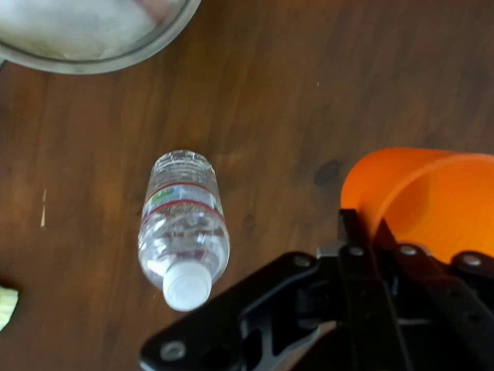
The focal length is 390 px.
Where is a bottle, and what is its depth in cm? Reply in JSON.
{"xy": [184, 232], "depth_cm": 26.0}
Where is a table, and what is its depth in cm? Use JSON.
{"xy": [278, 105], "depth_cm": 41.5}
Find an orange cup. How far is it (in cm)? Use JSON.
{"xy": [467, 205], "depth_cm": 19.1}
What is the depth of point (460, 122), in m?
0.488
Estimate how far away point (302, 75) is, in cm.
40.9
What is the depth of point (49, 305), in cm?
43.0
